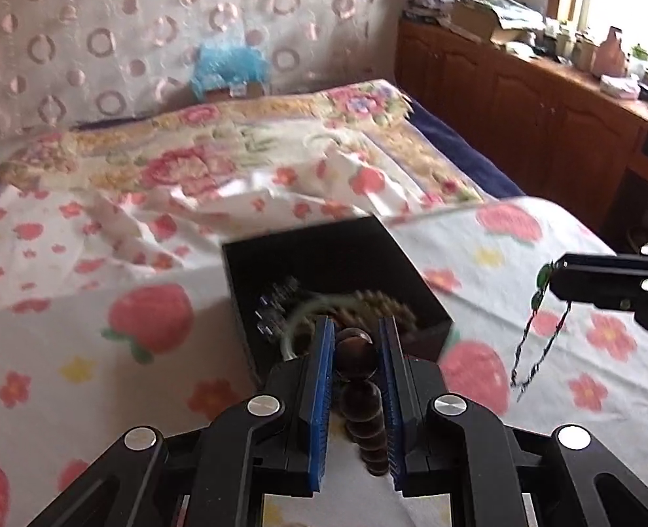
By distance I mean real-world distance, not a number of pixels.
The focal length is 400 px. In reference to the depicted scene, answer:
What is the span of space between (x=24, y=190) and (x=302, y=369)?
112.6cm

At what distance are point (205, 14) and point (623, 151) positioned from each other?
190.0 cm

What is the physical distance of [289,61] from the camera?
1.916 meters

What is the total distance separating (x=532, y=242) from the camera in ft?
1.292

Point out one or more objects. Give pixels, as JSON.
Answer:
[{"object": "green-stoned chain", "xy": [537, 333]}]

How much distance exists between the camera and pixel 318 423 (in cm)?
7.9

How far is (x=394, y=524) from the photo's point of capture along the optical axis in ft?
0.654

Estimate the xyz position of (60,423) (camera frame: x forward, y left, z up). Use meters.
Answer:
(0.231, 0.193, -0.120)

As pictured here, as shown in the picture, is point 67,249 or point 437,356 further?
point 67,249

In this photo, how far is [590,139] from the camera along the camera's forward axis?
3.763ft

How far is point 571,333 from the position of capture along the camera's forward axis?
0.301 metres

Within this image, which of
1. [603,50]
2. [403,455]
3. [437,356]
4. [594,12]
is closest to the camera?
[403,455]

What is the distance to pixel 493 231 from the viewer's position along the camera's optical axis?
407mm

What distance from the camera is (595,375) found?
26.7 centimetres

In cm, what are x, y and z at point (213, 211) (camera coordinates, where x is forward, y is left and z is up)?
(83.4, 23.6, 10.8)

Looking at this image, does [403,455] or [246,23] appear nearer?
[403,455]

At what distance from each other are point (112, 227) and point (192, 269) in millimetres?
576

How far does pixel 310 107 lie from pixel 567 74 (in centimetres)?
100.7
